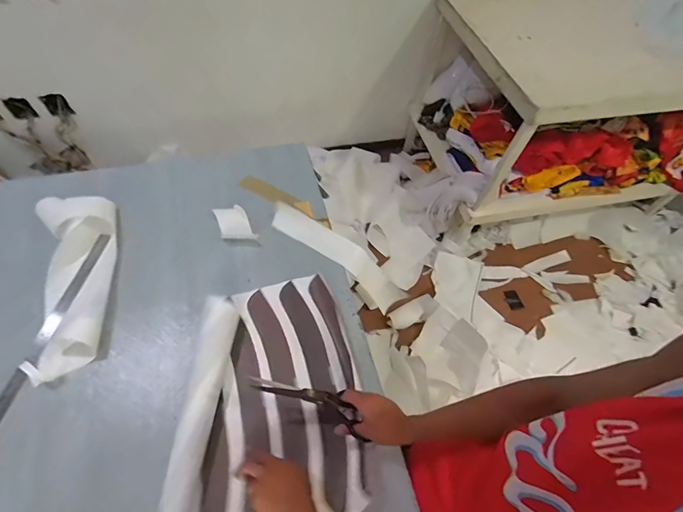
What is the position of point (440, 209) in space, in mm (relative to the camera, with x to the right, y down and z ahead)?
(458, -214, 1624)

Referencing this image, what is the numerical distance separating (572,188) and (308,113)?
52.94 inches

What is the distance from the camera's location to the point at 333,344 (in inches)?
29.60

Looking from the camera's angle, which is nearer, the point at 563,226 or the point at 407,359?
the point at 407,359

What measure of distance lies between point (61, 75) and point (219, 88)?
661 millimetres

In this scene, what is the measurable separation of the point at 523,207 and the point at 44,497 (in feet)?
5.676

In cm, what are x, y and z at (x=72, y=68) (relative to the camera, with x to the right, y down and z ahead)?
(-119.3, -83.2, 155.4)

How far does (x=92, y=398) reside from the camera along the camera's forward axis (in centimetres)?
68.8

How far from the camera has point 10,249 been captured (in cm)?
87.3

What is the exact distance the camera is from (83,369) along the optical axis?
0.708 metres

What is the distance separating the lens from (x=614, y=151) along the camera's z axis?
140.9cm

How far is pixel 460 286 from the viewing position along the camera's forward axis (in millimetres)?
1625

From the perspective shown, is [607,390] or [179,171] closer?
[607,390]

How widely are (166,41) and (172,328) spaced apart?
1469 mm

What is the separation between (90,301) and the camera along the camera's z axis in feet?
2.430

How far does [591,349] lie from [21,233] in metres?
2.048

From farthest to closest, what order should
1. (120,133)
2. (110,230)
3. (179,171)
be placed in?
(120,133)
(179,171)
(110,230)

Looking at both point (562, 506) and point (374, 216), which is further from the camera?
point (374, 216)

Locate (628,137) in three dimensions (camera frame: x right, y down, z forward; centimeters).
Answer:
(114.2, -47.4, 139.7)

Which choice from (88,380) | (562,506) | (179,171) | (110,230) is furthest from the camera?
(179,171)

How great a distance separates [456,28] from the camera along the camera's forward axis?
1385 millimetres

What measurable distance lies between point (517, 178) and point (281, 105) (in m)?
1.235

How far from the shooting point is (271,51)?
5.386 feet
